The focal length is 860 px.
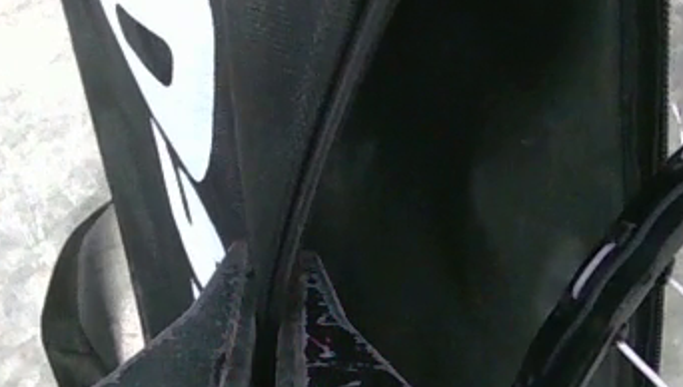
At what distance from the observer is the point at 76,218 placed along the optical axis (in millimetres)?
290

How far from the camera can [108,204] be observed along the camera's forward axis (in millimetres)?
287

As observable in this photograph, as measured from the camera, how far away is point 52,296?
0.977 ft

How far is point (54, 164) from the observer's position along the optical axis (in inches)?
11.18

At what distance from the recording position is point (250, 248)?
128mm

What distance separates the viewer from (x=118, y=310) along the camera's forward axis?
30.0cm

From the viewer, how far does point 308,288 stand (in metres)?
0.12

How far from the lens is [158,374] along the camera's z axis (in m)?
0.09
